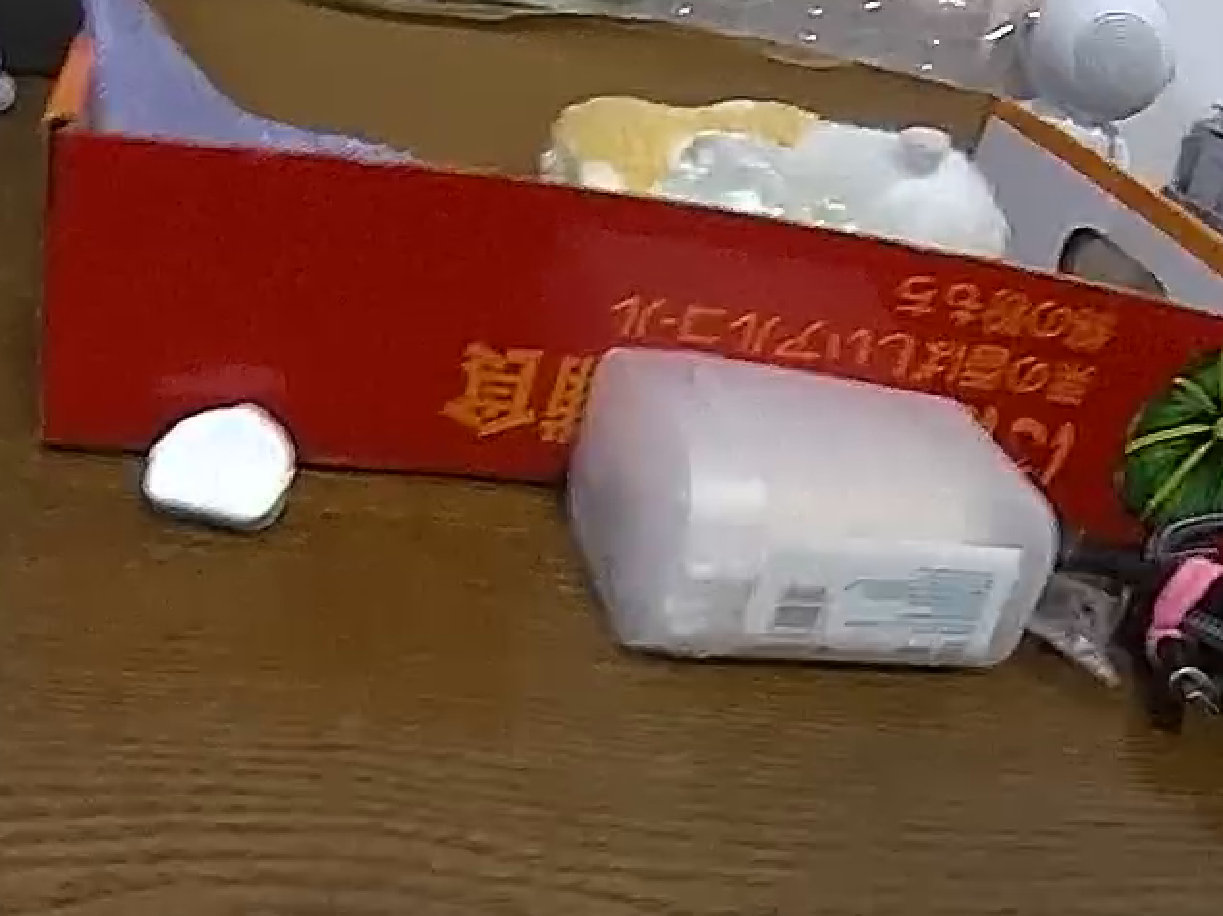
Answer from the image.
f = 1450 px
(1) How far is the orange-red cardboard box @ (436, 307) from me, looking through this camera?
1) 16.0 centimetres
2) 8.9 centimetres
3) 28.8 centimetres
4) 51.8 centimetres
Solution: 3)
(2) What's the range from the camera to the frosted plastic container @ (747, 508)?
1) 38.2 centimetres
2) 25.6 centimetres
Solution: 2)
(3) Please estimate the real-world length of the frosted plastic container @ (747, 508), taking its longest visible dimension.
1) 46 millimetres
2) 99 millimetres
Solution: 2)
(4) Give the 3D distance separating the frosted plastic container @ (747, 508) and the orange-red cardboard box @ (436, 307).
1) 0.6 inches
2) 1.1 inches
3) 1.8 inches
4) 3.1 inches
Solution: 4)
